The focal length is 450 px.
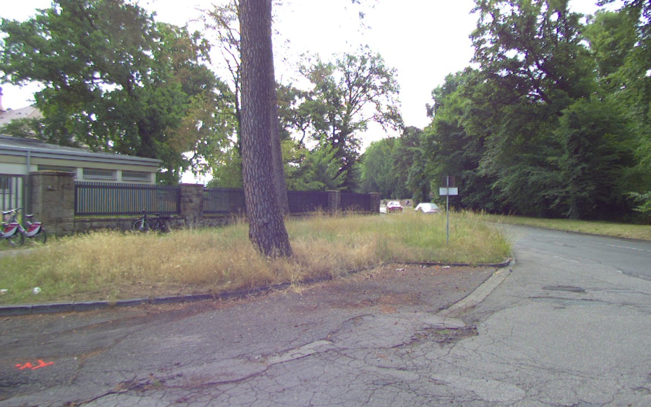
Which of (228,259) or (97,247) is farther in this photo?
(97,247)

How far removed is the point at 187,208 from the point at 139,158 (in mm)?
9632

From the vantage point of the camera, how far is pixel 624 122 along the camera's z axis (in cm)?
2951

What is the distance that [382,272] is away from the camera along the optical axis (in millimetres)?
9796

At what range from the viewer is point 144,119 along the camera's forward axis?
2996cm

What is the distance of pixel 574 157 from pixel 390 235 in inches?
857

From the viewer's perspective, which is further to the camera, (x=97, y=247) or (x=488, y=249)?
(x=488, y=249)

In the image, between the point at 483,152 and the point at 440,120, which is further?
the point at 440,120

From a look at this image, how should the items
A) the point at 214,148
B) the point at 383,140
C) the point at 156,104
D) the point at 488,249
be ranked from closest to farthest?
the point at 488,249
the point at 214,148
the point at 156,104
the point at 383,140

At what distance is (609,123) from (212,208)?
24503 mm

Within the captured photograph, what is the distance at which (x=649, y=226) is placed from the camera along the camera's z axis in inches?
926

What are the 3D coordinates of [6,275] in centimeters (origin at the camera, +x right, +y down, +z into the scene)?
(-553, 120, 766)

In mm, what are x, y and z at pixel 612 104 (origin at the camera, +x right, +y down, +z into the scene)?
(18196, -6064, 29342)

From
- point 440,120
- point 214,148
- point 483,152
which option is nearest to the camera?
point 214,148

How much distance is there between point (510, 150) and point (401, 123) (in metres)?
23.3

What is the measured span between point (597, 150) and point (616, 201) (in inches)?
209

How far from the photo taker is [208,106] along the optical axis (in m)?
25.9

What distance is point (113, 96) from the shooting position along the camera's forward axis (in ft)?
94.6

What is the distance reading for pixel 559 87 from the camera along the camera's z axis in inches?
1304

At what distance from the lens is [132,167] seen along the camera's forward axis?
2771 cm

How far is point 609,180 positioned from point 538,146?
6.46 meters

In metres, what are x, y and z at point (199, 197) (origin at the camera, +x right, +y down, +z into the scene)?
(-5.93, -0.29, 21.02)

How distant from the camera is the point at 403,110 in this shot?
215ft
